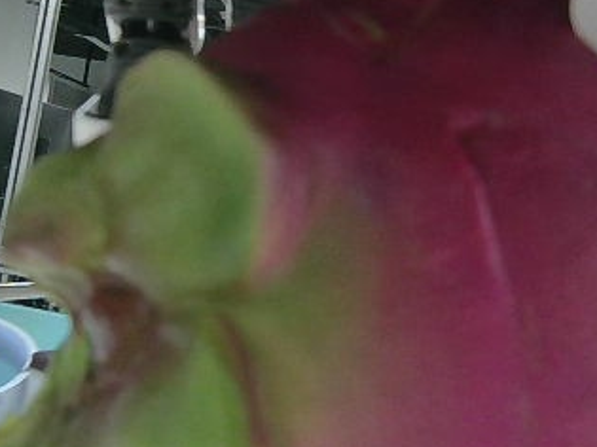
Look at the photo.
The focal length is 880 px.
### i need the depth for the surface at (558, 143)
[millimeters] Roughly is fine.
77mm

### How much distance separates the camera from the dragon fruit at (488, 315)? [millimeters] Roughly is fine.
71mm

